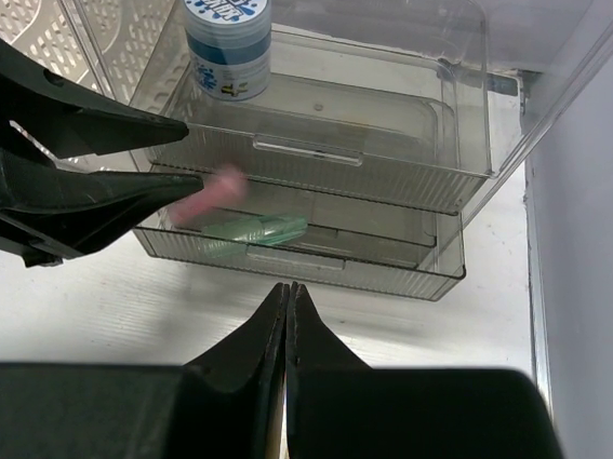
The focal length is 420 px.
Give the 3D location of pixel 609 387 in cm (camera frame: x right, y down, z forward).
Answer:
(25.0, 13.0, 33.9)

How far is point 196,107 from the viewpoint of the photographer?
34.4 cm

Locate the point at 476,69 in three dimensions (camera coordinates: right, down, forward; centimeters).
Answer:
(13.3, -12.5, 33.4)

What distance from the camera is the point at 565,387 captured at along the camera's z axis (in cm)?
37.4

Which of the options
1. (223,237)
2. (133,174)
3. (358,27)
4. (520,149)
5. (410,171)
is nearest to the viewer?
(133,174)

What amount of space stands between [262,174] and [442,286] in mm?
157

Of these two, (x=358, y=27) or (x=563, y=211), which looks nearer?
(x=358, y=27)

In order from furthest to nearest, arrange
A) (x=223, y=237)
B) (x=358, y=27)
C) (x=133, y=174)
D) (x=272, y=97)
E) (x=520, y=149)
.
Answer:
(x=358, y=27) > (x=272, y=97) > (x=223, y=237) > (x=520, y=149) > (x=133, y=174)

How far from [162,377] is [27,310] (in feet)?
1.344

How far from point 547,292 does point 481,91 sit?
22.2 cm

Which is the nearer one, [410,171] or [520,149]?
[520,149]

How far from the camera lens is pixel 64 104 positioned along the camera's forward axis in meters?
0.202

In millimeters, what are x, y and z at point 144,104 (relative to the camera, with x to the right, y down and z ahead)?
(-111, -85, 291)

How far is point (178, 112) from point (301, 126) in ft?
0.311

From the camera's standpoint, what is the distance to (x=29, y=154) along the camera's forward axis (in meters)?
0.208

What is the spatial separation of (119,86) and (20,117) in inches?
3.76

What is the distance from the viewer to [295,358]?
0.081 m

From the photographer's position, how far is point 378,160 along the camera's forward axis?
272mm

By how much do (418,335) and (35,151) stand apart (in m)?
0.321

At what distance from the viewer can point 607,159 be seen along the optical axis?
0.405 metres

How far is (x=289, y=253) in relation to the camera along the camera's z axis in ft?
0.978

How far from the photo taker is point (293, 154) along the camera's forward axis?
10.99 inches

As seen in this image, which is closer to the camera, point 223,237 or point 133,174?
point 133,174
